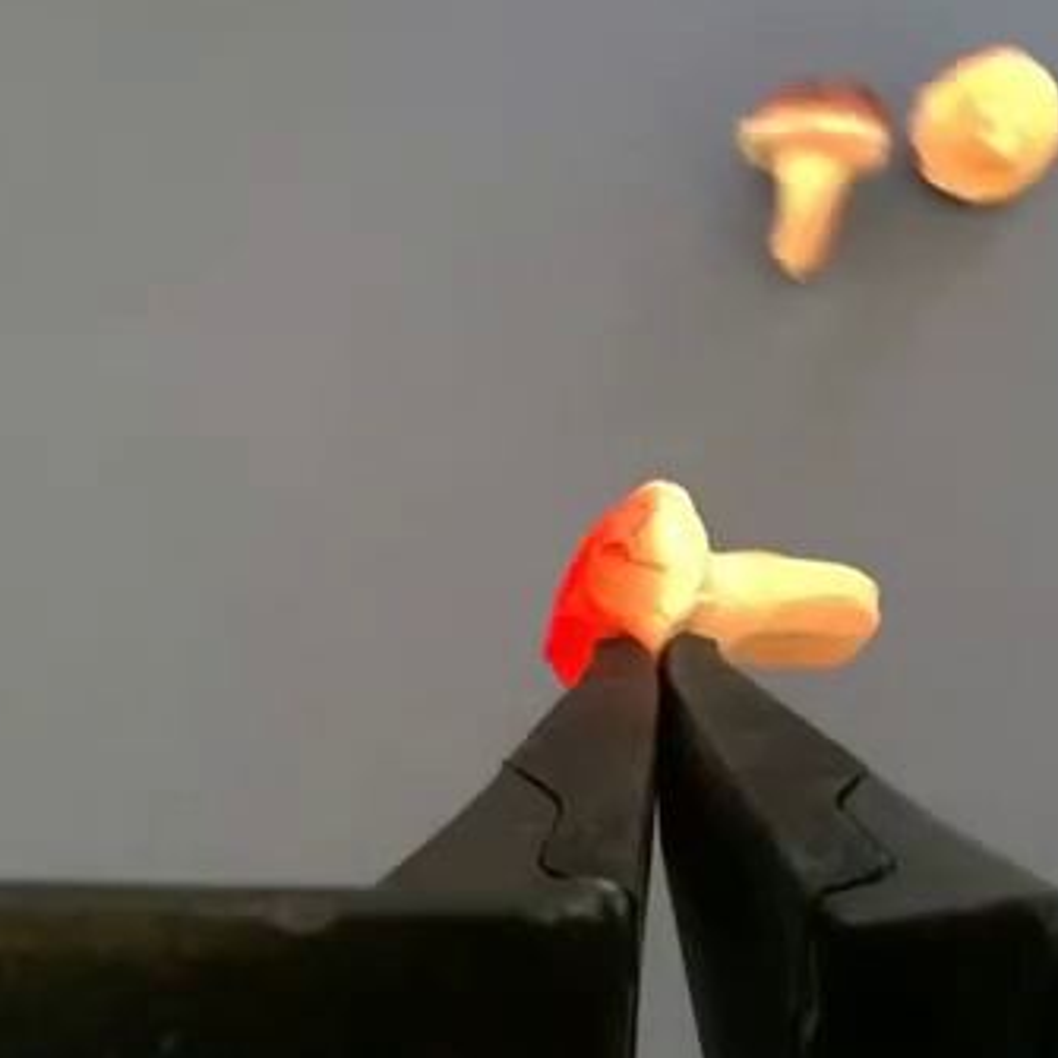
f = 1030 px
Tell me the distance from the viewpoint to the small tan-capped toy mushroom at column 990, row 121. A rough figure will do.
Around 193 millimeters.
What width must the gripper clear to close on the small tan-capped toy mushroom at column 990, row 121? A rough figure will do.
Around 29 millimeters.
